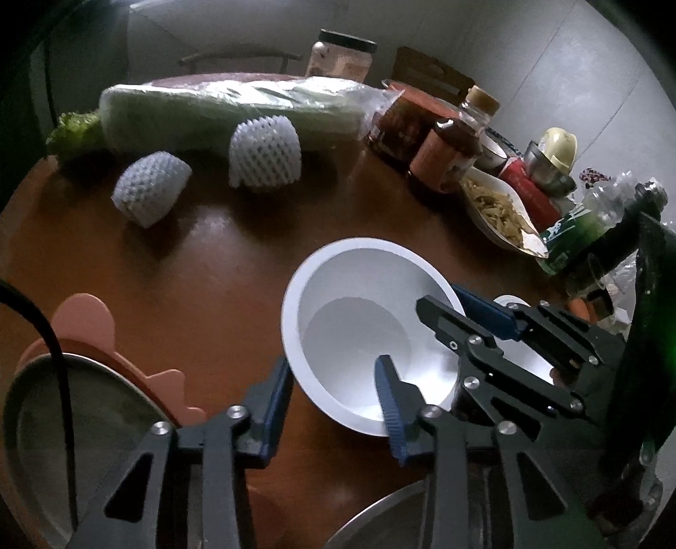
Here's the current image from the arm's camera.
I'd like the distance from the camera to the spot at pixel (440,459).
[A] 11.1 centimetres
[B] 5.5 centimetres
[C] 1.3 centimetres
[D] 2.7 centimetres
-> B
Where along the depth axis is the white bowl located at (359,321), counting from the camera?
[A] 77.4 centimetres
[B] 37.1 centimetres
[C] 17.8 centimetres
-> C
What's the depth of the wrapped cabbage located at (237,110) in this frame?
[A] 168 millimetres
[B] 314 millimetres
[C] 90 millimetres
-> A
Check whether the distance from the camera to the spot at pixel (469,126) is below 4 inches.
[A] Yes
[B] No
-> B
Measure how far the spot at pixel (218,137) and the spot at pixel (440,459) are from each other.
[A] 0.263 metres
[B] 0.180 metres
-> A
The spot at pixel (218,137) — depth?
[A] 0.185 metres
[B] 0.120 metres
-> A
